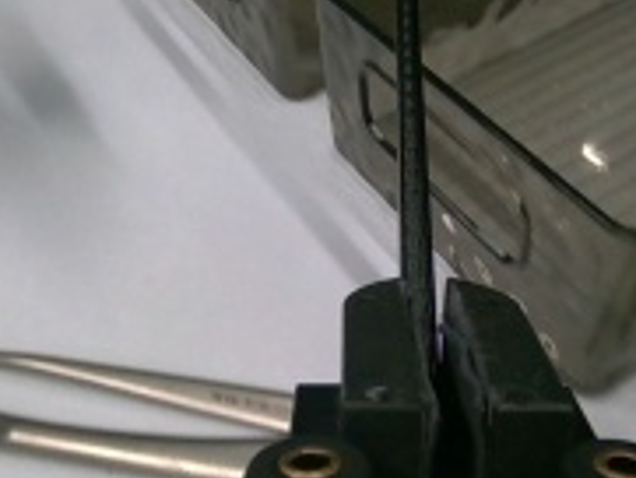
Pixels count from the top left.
Quick one: depth of point [209, 68]? Reply in plain English.
=> In camera coordinates, point [209, 68] has a depth of 36.1 cm.
How far away does the fork seen at [26, 360] sit from the point where this was shot? Reply in plain English.
=> Seen from the camera, the fork seen at [26, 360] lies at a depth of 26.1 cm.
Distance of point [244, 223] from the lens? Reply in plain English.
=> From the viewpoint of this photo, point [244, 223] is 29.3 cm away.
Camera-to-point [61, 321] range? Reply in plain English.
=> The z-distance from the camera to point [61, 321] is 27.3 cm.
Compute the depth of point [219, 391] in camera coordinates. Reply in plain English.
=> The picture puts point [219, 391] at a depth of 24.3 cm.
